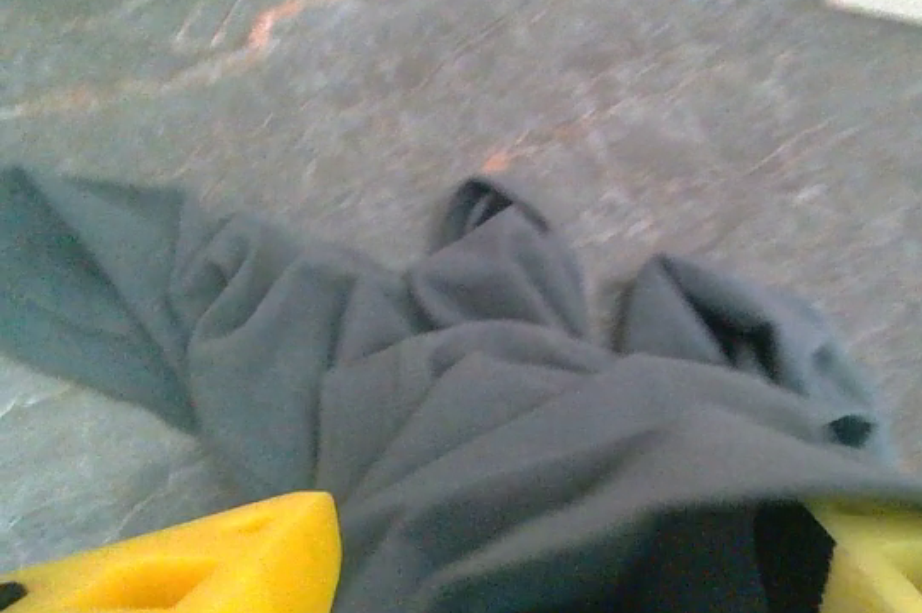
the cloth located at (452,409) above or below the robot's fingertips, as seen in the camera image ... above
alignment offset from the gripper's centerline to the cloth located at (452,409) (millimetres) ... left by 28, then down by 58
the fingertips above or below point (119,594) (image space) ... above
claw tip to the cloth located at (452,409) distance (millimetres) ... 114
